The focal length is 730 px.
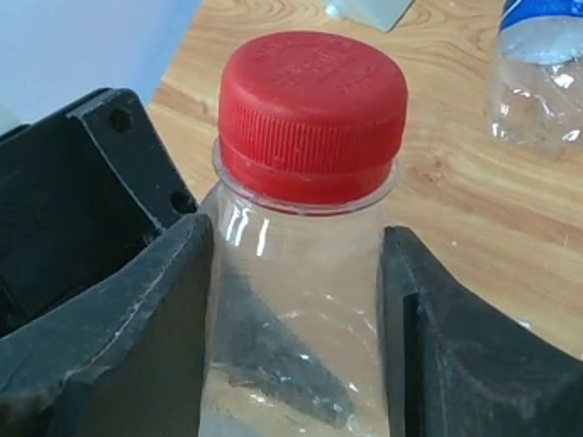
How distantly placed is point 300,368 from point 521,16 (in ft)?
1.057

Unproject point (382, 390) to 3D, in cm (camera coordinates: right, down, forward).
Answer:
(1.7, 3.2, 13.9)

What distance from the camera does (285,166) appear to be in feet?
0.374

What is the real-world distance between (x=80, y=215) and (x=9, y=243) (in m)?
0.022

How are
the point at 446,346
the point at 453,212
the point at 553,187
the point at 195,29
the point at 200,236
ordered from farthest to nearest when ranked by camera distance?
1. the point at 195,29
2. the point at 453,212
3. the point at 553,187
4. the point at 200,236
5. the point at 446,346

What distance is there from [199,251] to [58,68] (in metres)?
0.685

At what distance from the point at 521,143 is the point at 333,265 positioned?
0.300 m

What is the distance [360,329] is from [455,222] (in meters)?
0.327

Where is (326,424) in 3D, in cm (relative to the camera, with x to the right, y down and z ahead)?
(0.7, 3.8, 14.1)

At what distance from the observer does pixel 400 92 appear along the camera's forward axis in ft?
0.380

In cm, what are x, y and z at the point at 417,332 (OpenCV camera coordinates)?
(1.6, 1.4, 9.3)

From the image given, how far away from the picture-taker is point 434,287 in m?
0.104

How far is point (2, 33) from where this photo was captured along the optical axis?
0.714 metres

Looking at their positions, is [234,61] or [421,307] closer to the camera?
[421,307]

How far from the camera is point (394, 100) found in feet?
0.375

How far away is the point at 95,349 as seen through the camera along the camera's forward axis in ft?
0.280

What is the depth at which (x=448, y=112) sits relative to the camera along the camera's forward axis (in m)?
0.482

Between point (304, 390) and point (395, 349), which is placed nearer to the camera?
point (395, 349)

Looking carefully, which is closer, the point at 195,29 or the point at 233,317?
the point at 233,317

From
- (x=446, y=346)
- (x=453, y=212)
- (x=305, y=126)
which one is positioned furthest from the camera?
(x=453, y=212)

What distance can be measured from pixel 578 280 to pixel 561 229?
0.101 ft

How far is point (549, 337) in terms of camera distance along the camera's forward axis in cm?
38.3

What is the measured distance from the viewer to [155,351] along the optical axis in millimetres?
99
